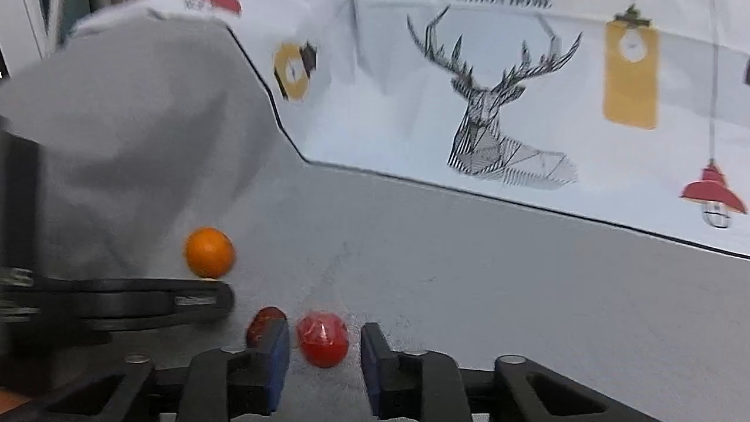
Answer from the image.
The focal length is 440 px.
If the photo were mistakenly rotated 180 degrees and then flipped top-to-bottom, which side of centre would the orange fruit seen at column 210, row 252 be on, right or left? right
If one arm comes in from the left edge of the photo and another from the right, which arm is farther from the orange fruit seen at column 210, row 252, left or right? right
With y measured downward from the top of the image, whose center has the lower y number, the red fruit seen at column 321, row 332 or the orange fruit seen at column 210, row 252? the orange fruit
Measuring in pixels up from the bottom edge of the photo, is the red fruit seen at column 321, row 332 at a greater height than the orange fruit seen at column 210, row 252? no
